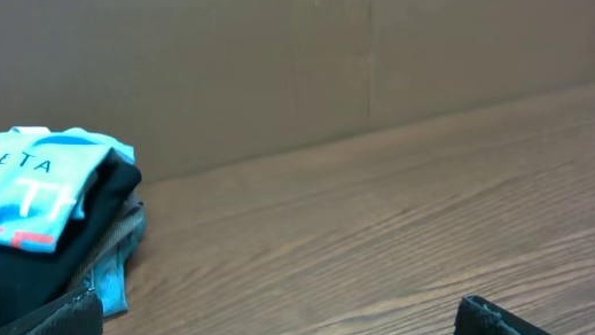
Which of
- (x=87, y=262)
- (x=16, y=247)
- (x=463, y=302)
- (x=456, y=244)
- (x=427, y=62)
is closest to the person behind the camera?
(x=463, y=302)

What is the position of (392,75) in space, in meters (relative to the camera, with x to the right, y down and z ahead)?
(0.172, -0.167, 0.689)

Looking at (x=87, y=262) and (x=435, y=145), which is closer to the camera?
(x=87, y=262)

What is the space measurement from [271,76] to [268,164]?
0.468 ft

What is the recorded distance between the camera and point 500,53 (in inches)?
29.98

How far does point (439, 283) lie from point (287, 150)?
1.238 feet

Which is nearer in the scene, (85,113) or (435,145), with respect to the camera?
(85,113)

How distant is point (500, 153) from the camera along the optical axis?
0.583 meters

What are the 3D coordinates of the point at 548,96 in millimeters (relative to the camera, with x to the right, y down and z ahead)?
(529, -148, 807)

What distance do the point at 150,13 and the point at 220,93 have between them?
147 mm

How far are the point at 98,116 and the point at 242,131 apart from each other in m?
0.218

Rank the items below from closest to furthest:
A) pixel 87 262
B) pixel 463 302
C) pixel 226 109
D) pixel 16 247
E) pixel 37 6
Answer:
pixel 463 302 < pixel 16 247 < pixel 87 262 < pixel 37 6 < pixel 226 109

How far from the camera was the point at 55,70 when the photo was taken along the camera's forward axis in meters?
0.482

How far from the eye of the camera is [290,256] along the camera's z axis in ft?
1.311

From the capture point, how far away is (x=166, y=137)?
1.893 ft

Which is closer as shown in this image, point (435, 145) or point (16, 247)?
point (16, 247)

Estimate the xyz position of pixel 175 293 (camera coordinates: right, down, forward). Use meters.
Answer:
(-0.121, 0.125, 0.361)

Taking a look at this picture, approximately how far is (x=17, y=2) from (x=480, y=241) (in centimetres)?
60.1

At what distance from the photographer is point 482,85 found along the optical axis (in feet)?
2.549

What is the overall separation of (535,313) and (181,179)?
49.2 cm

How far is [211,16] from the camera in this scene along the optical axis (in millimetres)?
529

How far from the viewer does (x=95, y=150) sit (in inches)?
13.42

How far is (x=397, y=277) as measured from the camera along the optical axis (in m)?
0.358
